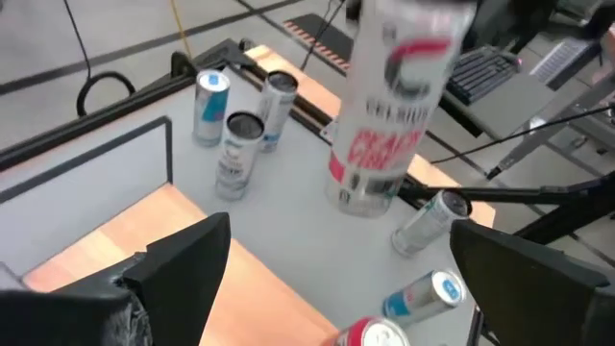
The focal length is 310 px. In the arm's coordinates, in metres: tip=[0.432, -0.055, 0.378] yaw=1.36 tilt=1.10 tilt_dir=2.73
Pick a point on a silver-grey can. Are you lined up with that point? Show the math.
Silver-grey can: pixel (279, 94)
Spot straight below the gripper: below the picture
Error right in the picture ≈ 0.019 m
Error up in the picture ≈ 0.381 m
Picture right, in the arm's axes = (cos(yaw), sin(yaw)) = (cos(1.36), sin(1.36)) = (0.209, 0.978)
Picture up, in the arm's axes = (-sin(yaw), cos(yaw)) = (-0.978, 0.209)
Move = error right · picture right + error up · picture up = 0.019 · (0.209, 0.978) + 0.381 · (-0.978, 0.209) = (-0.369, 0.098) m
New position = tip + move = (0.432, -0.055) + (-0.369, 0.098) = (0.063, 0.043) m
Length of the move = √((-0.369)² + 0.098²) = 0.382 m
Lined up (within 0.02 m)? 0.382 ≥ 0.02, so no
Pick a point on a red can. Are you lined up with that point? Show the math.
Red can: pixel (375, 331)
Spot straight below the gripper: below the picture
Error right in the picture ≈ 0.139 m
Error up in the picture ≈ 0.028 m
Picture right, in the arm's axes = (cos(yaw), sin(yaw)) = (cos(1.36), sin(1.36)) = (0.209, 0.978)
Picture up, in the arm's axes = (-sin(yaw), cos(yaw)) = (-0.978, 0.209)
Move = error right · picture right + error up · picture up = 0.139 · (0.209, 0.978) + 0.028 · (-0.978, 0.209) = (0.002, 0.142) m
New position = tip + move = (0.432, -0.055) + (0.002, 0.142) = (0.434, 0.087) m
Length of the move = √(0.002² + 0.142²) = 0.142 m
Lined up (within 0.02 m)? 0.142 ≥ 0.02, so no
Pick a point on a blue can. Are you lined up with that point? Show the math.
Blue can: pixel (434, 294)
Spot straight below the gripper: below the picture
Error right in the picture ≈ 0.258 m
Error up in the picture ≈ 0.092 m
Picture right, in the arm's axes = (cos(yaw), sin(yaw)) = (cos(1.36), sin(1.36)) = (0.209, 0.978)
Picture up, in the arm's axes = (-sin(yaw), cos(yaw)) = (-0.978, 0.209)
Move = error right · picture right + error up · picture up = 0.258 · (0.209, 0.978) + 0.092 · (-0.978, 0.209) = (-0.036, 0.272) m
New position = tip + move = (0.432, -0.055) + (-0.036, 0.272) = (0.396, 0.217) m
Length of the move = √((-0.036)² + 0.272²) = 0.274 m
Lined up (within 0.02 m)? 0.274 ≥ 0.02, so no
